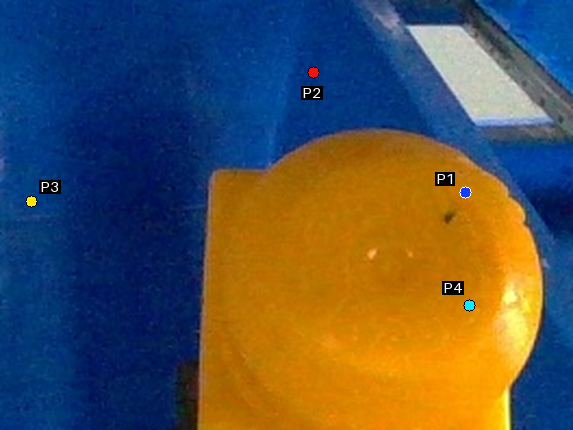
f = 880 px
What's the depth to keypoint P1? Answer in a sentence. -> Seen from the camera, keypoint P1 lies at a depth of 7.3 centimeters.
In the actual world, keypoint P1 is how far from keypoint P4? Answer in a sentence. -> The straight-line distance between keypoint P1 and keypoint P4 is 1.0 centimeters.
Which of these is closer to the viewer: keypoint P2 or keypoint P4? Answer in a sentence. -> Between keypoint P2 and keypoint P4, the one more in the foreground is keypoint P4.
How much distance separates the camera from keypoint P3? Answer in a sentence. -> Relative to the camera, keypoint P3 sits at a depth of 50.4 centimeters.
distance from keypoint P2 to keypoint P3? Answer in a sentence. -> The real-world distance between keypoint P2 and keypoint P3 is approximately 18.0 centimeters.
